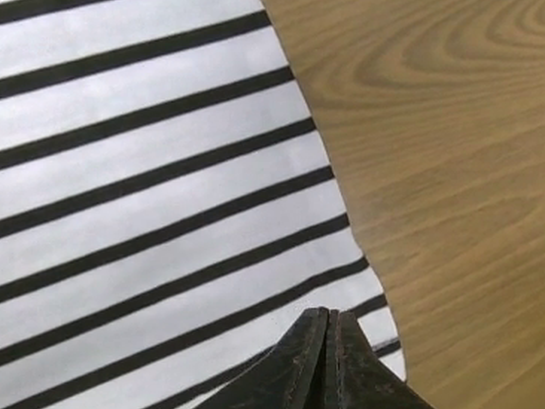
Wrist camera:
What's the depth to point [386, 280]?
about 23.1 centimeters
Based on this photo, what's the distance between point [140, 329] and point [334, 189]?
about 8.4 centimeters
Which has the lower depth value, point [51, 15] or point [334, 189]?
point [51, 15]
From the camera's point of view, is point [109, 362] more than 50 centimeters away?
no
